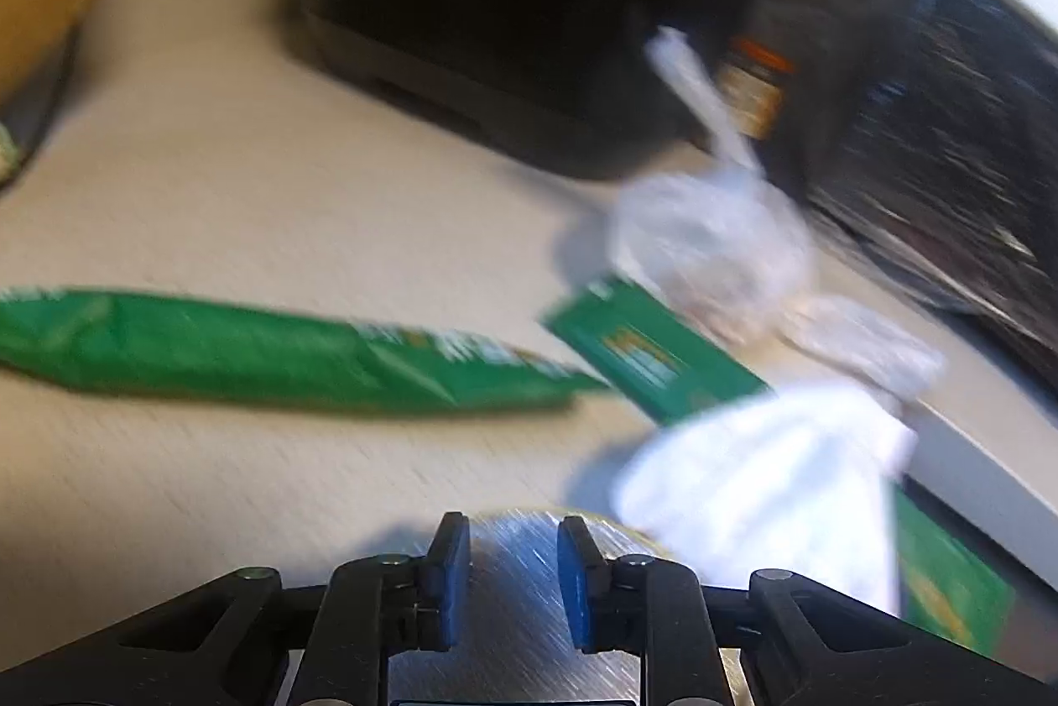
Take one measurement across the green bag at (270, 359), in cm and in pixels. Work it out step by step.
True size ≈ 2.9 cm
Edge pixels: (267, 404), (274, 312)
Apparent size = √((274 - 267)² + (404 - 312)²) = 92 px
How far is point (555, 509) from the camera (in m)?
0.208
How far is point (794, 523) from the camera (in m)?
0.180
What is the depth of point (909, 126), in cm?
38.5
